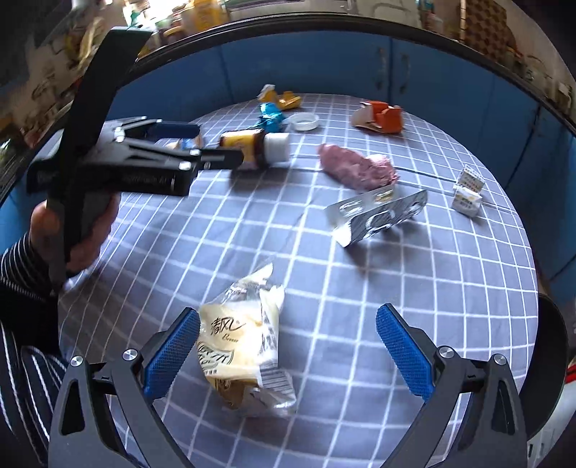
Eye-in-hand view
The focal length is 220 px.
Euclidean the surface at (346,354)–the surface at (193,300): 11.0 centimetres.
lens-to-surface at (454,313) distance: 11.7 centimetres.
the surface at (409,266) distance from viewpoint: 14.3 centimetres.
